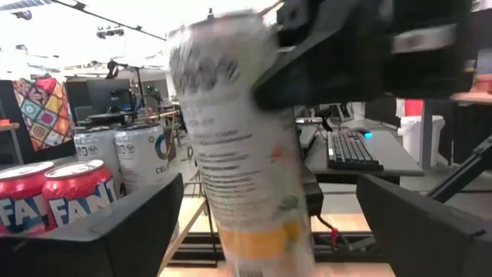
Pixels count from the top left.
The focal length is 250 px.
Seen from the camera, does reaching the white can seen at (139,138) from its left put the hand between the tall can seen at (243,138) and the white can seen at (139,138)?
No.
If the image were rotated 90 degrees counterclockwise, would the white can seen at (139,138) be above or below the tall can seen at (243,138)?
Below.
